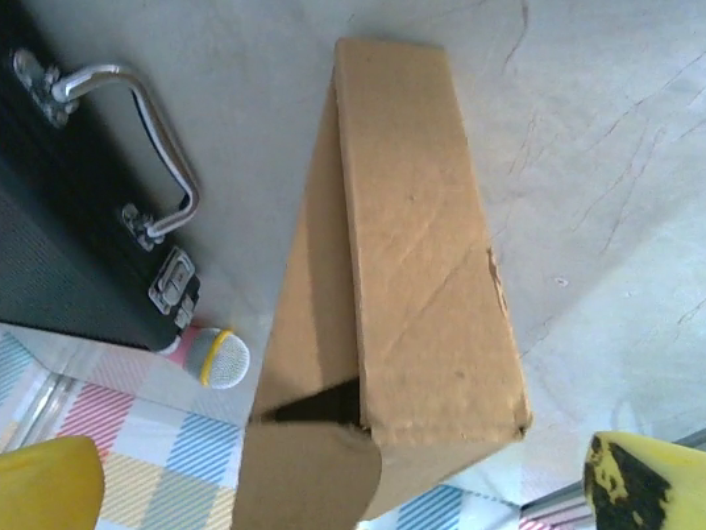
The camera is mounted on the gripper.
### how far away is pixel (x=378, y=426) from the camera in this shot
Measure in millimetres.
96 millimetres

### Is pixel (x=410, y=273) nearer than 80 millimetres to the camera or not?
no

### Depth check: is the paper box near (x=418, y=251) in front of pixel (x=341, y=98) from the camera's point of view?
yes

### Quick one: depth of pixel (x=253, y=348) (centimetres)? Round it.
48 centimetres

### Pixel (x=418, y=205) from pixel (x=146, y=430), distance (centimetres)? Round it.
76 centimetres

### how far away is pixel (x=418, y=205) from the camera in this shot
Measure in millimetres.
139 millimetres

